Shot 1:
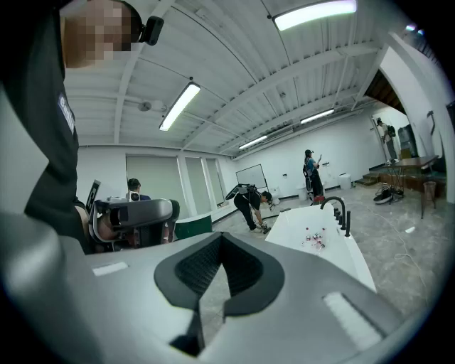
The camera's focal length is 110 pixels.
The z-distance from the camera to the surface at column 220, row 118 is 7.7 feet.
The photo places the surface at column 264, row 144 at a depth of 15.0 feet.
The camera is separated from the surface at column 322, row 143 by 11.1 feet.
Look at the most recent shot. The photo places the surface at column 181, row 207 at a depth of 10.7 feet.
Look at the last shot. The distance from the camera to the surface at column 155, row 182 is 9.2 feet.
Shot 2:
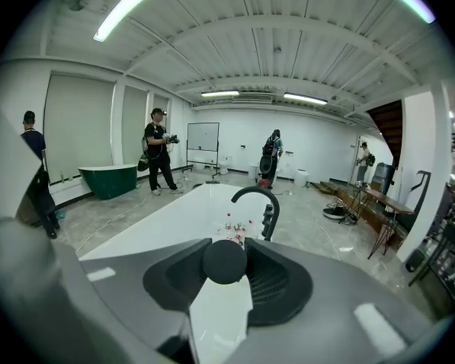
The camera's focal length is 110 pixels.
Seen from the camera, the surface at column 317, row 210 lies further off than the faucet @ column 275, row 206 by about 5.1 feet.
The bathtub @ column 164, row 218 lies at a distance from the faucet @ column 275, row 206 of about 2.5 feet.
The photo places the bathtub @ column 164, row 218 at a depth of 2.5 feet.
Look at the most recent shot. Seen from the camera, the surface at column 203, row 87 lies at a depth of 9.3 feet.
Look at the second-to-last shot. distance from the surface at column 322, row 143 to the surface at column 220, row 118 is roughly 13.7 feet
